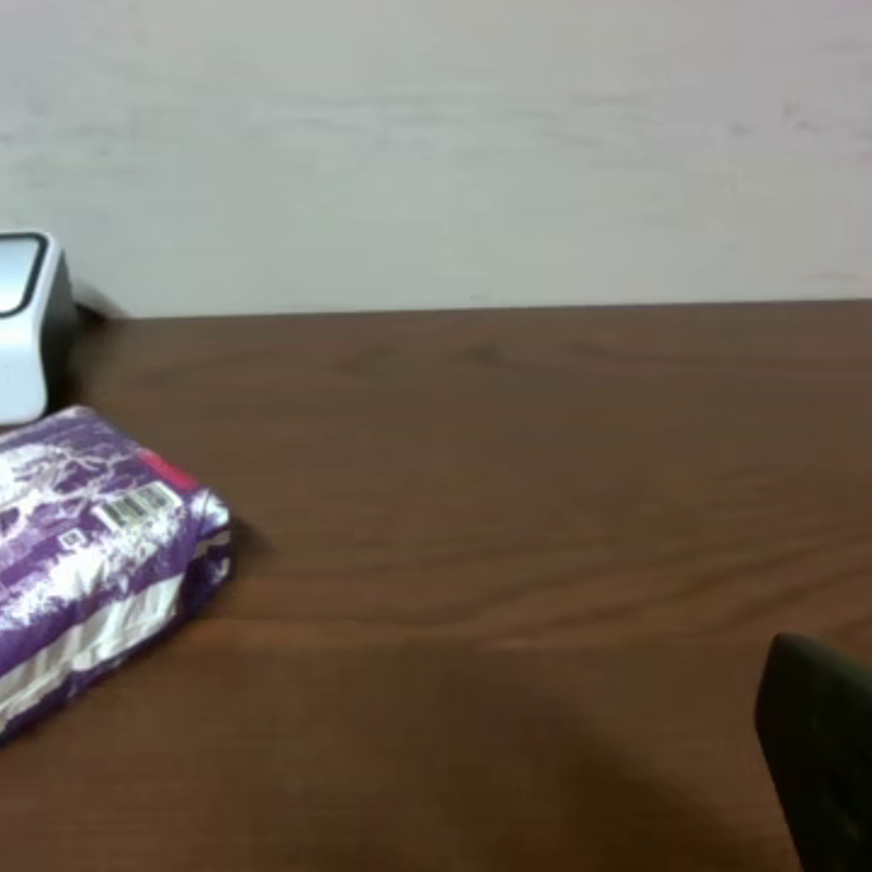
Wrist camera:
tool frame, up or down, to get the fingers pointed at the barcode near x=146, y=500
In the gripper's own frame, the vertical direction toward the barcode near x=146, y=500 is down.
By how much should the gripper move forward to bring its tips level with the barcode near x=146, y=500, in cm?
19.9 cm from the fingertips.
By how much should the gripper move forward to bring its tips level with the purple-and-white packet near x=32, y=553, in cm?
16.5 cm from the fingertips.
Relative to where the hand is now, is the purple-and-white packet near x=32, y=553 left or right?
Confirmed: left.
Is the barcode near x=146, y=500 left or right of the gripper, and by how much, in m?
Just about 0.080 m to the left.
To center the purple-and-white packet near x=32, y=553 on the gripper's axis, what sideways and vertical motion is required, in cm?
Go 11.3 cm to the left and 8.5 cm down.
